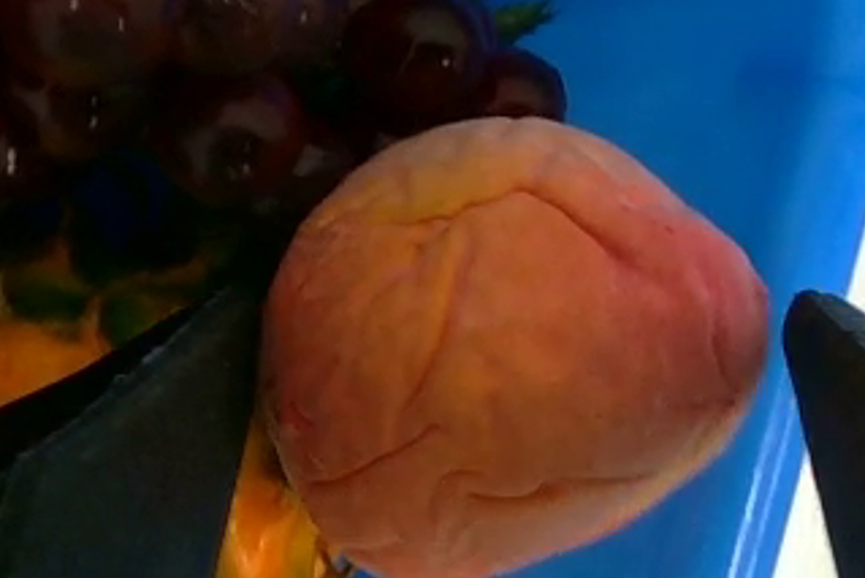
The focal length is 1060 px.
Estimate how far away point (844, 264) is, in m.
0.161
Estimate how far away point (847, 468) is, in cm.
12.7
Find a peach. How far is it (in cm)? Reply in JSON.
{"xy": [519, 345], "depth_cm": 13.1}
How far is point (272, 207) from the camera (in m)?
0.141
